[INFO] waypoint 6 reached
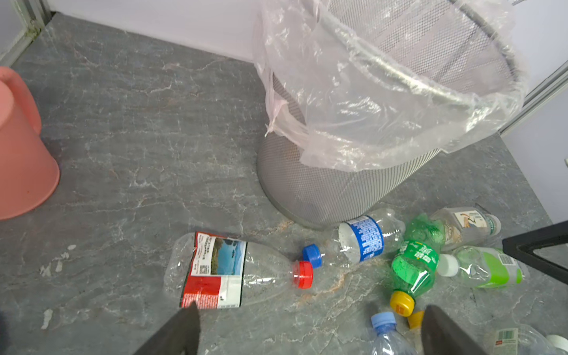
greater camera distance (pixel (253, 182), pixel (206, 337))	pixel (253, 182)
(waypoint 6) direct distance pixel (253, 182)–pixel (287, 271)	15.6 cm
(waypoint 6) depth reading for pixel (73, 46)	48.8 cm
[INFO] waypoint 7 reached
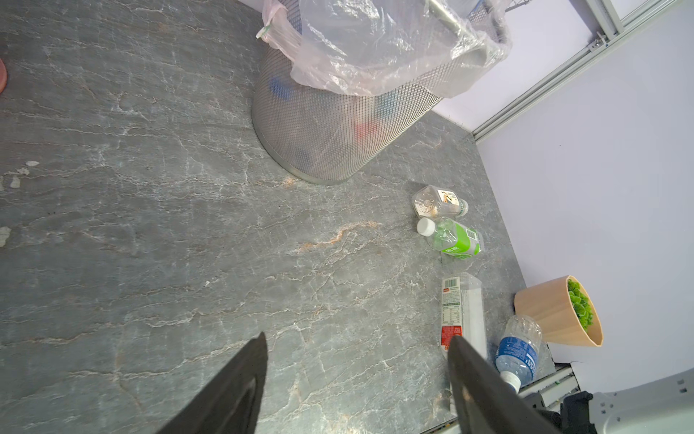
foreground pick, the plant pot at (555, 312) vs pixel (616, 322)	the plant pot at (555, 312)
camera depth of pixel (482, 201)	73.3 cm
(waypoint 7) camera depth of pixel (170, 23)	37.8 cm
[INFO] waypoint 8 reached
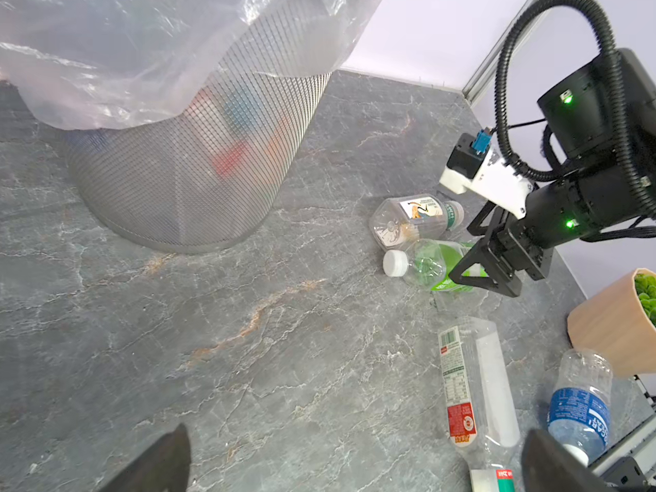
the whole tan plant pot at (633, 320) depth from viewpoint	44.3 cm
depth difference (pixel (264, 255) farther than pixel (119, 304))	8.2 cm
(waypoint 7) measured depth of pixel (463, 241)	49.1 cm
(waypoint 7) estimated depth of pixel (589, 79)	68.6 cm
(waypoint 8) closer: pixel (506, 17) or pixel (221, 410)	pixel (221, 410)
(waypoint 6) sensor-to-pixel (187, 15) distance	54.3 cm
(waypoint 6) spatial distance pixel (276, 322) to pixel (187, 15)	54.5 cm
